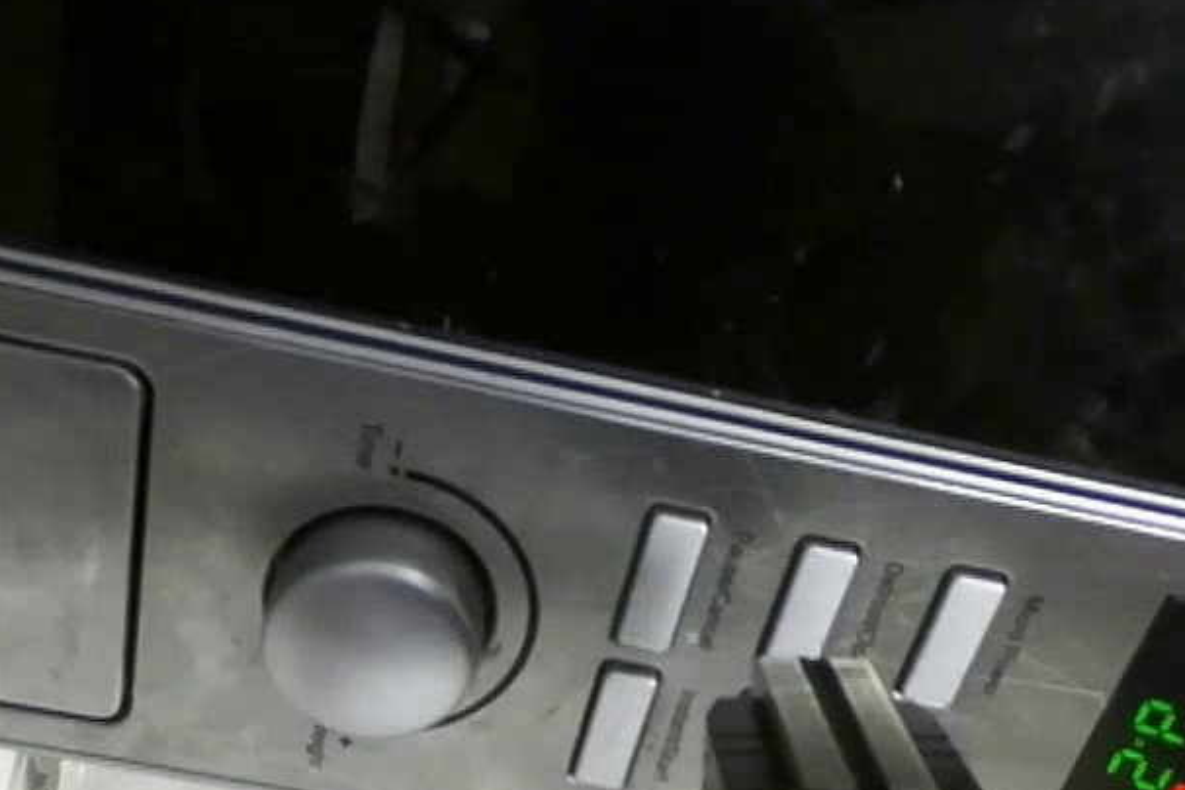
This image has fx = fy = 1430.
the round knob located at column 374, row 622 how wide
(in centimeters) ~3.1 centimeters
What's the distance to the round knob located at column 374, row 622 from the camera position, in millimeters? ~195 millimeters
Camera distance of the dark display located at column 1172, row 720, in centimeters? ~21.7 centimeters
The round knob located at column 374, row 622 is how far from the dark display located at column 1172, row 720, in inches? ~4.7 inches
